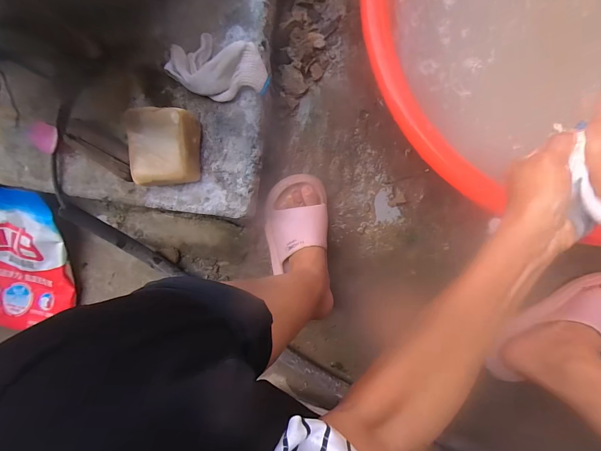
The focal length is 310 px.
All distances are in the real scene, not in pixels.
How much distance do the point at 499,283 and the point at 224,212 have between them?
358mm

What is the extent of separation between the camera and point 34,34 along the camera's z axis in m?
0.41

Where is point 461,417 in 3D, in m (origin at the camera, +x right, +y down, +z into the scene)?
(0.278, 0.331, 0.538)

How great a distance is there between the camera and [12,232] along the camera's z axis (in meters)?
0.65

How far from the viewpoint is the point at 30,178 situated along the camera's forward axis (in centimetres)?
51.6

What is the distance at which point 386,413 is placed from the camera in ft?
0.77

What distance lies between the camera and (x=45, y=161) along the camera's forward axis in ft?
1.57

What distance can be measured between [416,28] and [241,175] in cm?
33.6

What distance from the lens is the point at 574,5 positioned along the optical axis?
420 millimetres

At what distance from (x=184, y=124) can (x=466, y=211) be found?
1.548ft

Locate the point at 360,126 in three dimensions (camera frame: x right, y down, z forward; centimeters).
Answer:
(10.5, -17.2, 54.4)

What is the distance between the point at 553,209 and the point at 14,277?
92.7 cm

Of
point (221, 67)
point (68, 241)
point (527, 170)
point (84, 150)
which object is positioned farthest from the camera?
point (68, 241)

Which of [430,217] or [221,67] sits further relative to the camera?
[430,217]

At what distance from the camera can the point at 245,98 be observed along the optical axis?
1.469 ft

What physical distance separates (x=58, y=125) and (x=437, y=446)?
831mm

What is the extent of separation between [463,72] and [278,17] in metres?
0.31

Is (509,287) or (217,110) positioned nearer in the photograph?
(509,287)

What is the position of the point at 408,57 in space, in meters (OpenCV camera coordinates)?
(0.160, -0.248, 0.460)

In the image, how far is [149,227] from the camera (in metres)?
0.57

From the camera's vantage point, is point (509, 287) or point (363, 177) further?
point (363, 177)

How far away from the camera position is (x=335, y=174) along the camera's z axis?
553 millimetres

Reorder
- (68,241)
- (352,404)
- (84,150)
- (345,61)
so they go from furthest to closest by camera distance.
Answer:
(68,241)
(345,61)
(84,150)
(352,404)
